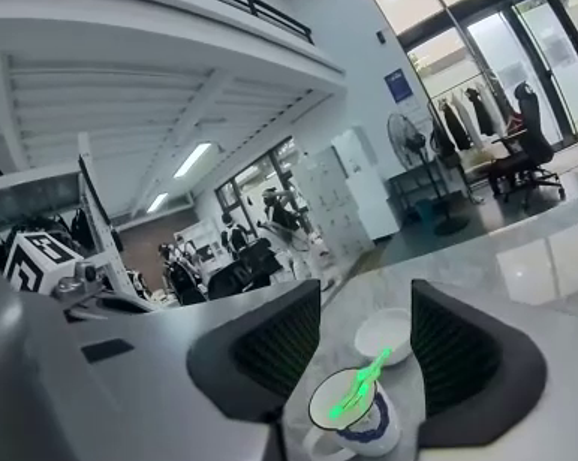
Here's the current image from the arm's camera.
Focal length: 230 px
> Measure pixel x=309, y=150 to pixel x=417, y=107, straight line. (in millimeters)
1958 mm
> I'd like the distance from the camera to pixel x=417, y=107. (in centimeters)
242.4 cm
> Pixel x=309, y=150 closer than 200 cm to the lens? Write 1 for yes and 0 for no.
0
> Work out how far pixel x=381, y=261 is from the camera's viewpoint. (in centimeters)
247.3 cm
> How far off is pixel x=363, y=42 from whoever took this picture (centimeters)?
248.4 cm
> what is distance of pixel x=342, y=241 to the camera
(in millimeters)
3527 mm
